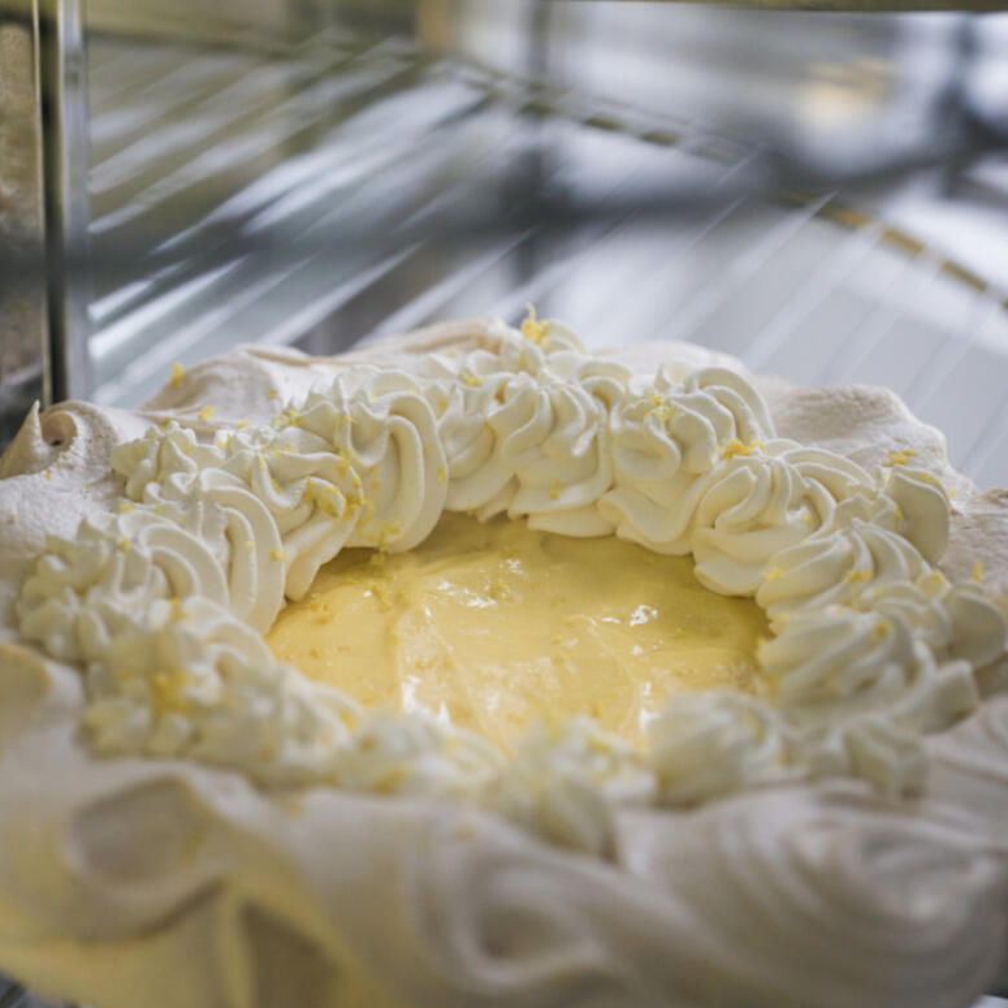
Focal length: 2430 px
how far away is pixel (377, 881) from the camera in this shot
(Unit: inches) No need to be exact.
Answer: 14 in
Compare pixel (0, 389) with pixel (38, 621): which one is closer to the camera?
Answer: pixel (38, 621)
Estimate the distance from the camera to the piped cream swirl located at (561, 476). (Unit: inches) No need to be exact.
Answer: 19 in
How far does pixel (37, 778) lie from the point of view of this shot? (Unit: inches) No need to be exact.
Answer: 15 in
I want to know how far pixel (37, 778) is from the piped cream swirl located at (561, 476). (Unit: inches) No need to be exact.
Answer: 5 in
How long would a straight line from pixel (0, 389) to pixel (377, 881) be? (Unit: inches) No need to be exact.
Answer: 8 in
